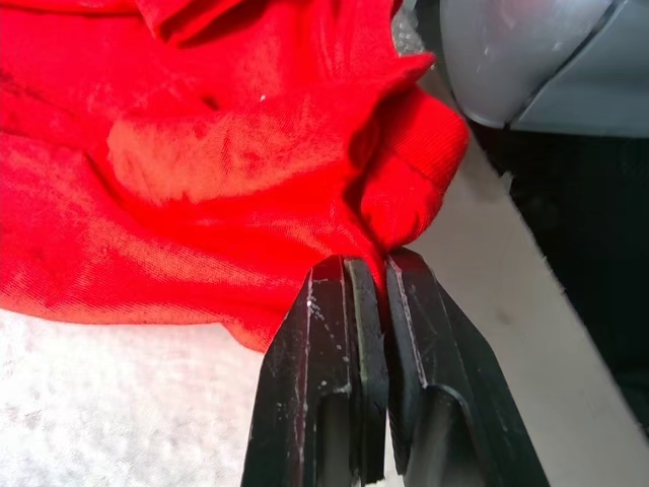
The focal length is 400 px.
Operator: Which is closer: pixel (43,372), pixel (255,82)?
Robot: Pixel (43,372)
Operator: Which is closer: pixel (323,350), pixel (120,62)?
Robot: Pixel (323,350)
